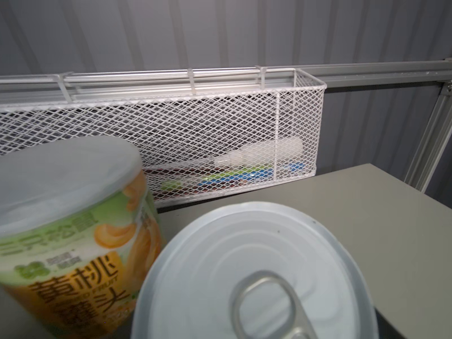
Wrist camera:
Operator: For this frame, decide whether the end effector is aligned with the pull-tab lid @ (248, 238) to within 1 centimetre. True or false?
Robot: False.
